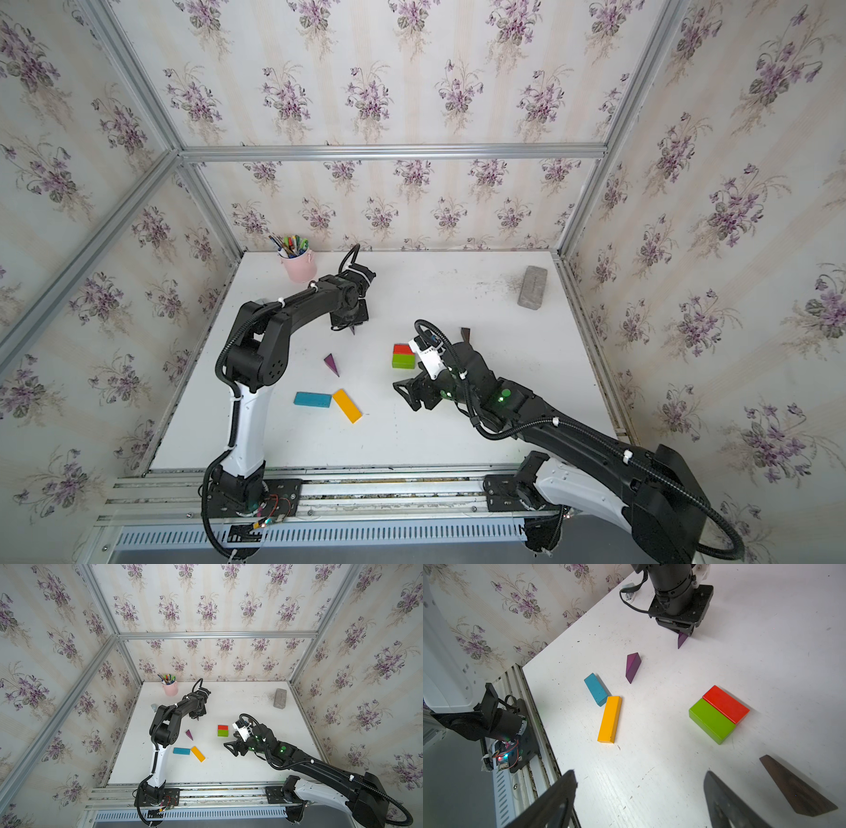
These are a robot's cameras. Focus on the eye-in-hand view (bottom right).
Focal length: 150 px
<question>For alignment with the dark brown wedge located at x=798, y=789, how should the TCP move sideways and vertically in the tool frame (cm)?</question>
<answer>right by 17.5, down by 6.8</answer>
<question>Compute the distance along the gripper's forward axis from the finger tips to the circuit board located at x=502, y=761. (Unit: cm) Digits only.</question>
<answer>16.6</answer>
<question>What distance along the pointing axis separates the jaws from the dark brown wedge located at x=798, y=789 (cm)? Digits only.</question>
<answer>3.9</answer>
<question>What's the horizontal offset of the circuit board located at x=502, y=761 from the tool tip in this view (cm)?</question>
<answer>left by 29.6</answer>
